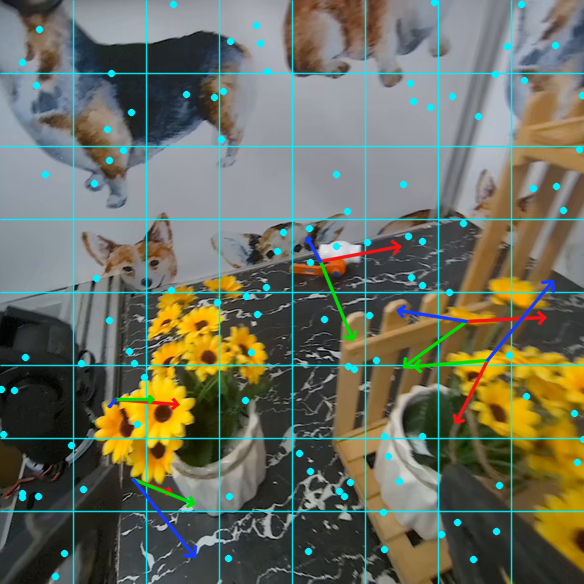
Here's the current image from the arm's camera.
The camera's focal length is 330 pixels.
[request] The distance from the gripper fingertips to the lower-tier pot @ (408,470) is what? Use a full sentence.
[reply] From the fingertips, the distance to the lower-tier pot @ (408,470) comes to 182 millimetres.
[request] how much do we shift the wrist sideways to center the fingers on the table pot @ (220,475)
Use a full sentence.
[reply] The arm's lateral step to align the jaws with the table pot @ (220,475) is 50 millimetres to the left.
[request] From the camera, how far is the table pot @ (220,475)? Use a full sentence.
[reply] Measured from the camera, the table pot @ (220,475) is 263 millimetres away.
